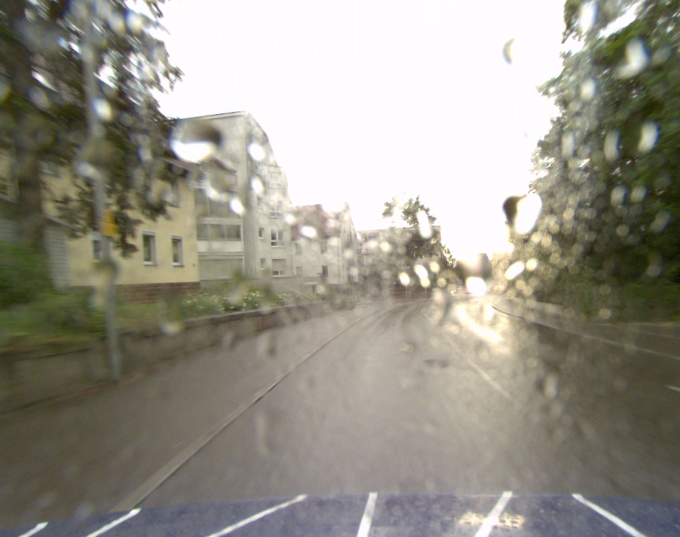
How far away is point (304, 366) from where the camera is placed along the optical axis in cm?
881

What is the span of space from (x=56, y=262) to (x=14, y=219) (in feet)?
5.34

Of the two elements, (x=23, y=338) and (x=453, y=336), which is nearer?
(x=23, y=338)

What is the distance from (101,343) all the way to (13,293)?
56.1 inches

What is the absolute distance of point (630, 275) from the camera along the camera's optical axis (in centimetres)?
1435

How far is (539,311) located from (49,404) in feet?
69.0

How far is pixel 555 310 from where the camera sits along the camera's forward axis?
716 inches

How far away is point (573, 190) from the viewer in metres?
16.3

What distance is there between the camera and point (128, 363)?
23.6 feet

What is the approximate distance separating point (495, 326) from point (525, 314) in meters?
5.41

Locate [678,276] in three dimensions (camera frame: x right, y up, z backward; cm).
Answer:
(1142, -28, -1239)

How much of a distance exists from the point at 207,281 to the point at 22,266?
22.2 meters

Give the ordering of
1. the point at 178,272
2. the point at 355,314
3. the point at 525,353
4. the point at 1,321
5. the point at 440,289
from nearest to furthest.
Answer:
the point at 1,321 < the point at 525,353 < the point at 178,272 < the point at 355,314 < the point at 440,289

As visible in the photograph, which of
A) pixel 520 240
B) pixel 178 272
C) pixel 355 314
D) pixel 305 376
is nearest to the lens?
pixel 305 376

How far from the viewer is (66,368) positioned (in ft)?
19.3

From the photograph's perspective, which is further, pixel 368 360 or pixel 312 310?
pixel 312 310

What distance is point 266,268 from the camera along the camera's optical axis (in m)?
36.5

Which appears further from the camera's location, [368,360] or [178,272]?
[178,272]

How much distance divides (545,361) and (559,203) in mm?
9348

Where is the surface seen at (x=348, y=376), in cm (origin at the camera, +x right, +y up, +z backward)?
(20, -211, -764)

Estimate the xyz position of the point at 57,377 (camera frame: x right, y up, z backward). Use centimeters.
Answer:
(-380, -150, -569)

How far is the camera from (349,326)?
17440 mm

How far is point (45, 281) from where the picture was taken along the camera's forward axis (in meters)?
6.95
